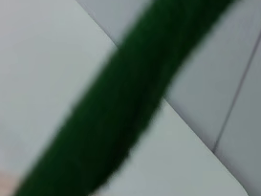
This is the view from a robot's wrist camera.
depth from camera for the surface at <47, 115>
Roughly is fine. Write numbers in words.

Five hundred thirteen millimetres

Estimate how far from the lens the surface at <197, 134> is. Roughly is fine. Write numbers in words.

Five hundred forty-nine millimetres

How far do you reckon the surface at <38, 75> is from the surface at <204, 125>? Roughly is fine. Write numbers in words.

One hundred sixty-eight millimetres

Is the surface at <102, 21> more remote from the camera than the surface at <204, 125>?

Yep

How far would I have to move to get from the surface at <47, 115> to the surface at <102, 21> in a straight line? Roughly is fine. Write numbers in words.

Two hundred seven millimetres

How far do you reckon the surface at <197, 134> is from the surface at <211, 156>? Roughly is fine. Write numbers in words.

Thirty-four millimetres

